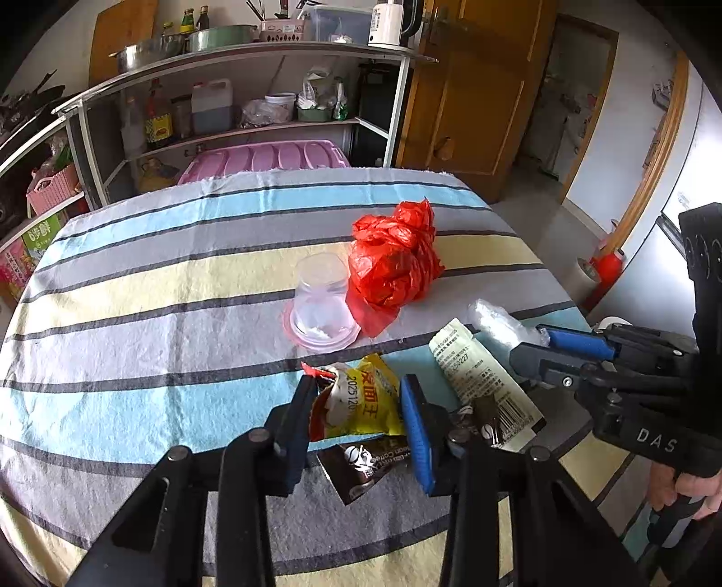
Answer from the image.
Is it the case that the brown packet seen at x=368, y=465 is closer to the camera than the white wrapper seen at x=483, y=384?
Yes
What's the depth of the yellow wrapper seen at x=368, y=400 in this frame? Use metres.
0.11m
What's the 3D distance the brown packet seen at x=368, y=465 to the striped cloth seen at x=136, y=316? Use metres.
0.17m
